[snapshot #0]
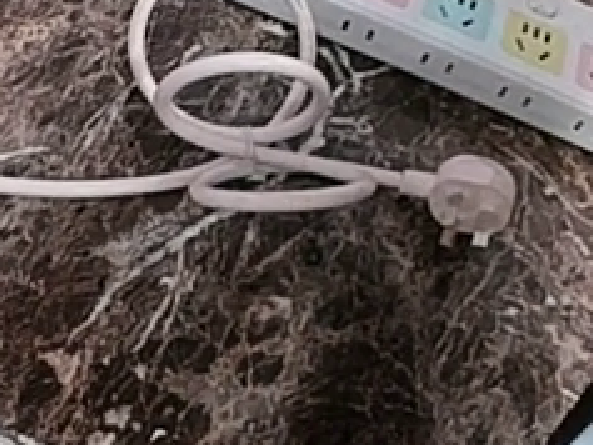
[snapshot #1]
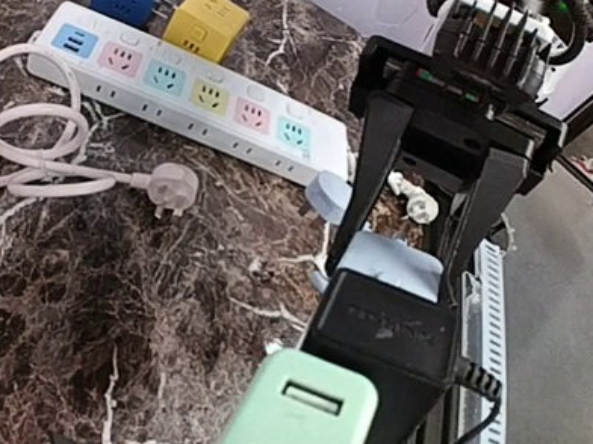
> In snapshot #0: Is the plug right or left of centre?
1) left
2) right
2
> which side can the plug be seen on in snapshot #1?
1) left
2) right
1
